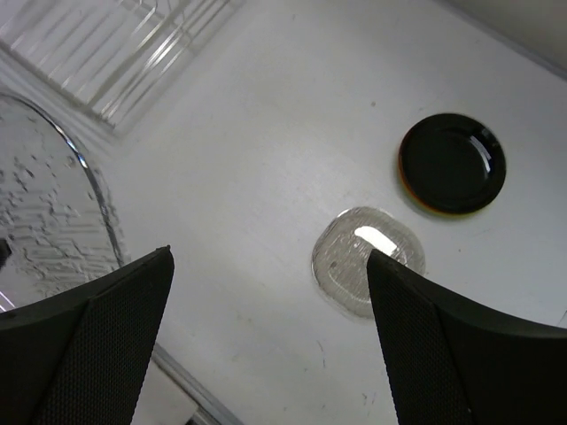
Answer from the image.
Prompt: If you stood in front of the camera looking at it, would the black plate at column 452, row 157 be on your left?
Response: yes

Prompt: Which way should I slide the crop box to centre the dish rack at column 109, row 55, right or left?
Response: left

